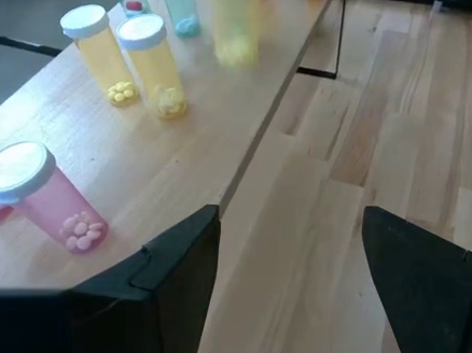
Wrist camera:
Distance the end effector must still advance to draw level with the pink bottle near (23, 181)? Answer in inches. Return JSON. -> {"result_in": 1.0}
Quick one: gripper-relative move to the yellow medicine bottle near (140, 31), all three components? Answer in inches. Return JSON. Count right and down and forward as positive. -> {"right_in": -3.1, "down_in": -2.3, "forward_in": 4.2}
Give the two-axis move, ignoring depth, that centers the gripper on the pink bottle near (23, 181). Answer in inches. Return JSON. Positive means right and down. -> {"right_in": -4.1, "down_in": -0.1}
